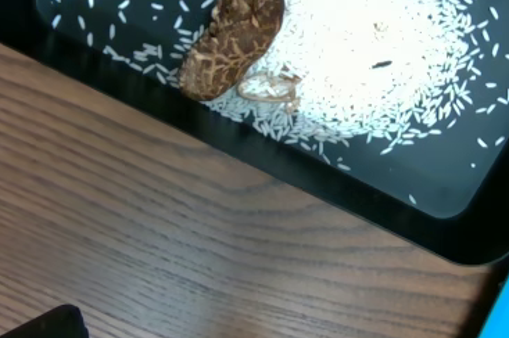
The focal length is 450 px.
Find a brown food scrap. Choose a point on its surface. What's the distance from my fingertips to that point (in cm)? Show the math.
Where the fingertips would meet: pixel (299, 331), depth ≈ 9.5 cm
Brown food scrap: pixel (229, 33), depth ≈ 20.0 cm
Ahead = object depth - fingertip depth = 20.0 - 9.5 = 10.5 cm
Right of the fingertips ≈ -3.2 cm
Down from the fingertips ≈ -9.5 cm
Total distance = sqrt(ahead^2 + right^2 + down^2) = sqrt(10.5^2 + (-3.2)^2 + (-9.5)^2) = 14.5 cm
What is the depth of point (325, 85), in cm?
23.0
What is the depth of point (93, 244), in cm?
25.0
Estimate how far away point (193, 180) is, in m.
0.243
